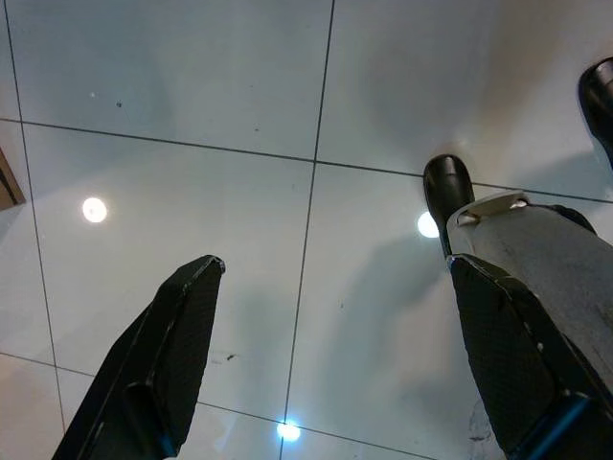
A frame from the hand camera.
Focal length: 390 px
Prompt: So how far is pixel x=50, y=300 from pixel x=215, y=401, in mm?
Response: Looks like 426 mm.

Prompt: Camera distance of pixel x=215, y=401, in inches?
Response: The depth is 33.7 in.

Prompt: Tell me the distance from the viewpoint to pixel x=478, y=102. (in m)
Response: About 0.573 m from the camera.

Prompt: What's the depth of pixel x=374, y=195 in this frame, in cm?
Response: About 64.9 cm.

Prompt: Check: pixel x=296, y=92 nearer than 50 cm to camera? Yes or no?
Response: no

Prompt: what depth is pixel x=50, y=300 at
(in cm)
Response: It's roughly 85.4 cm from the lens.

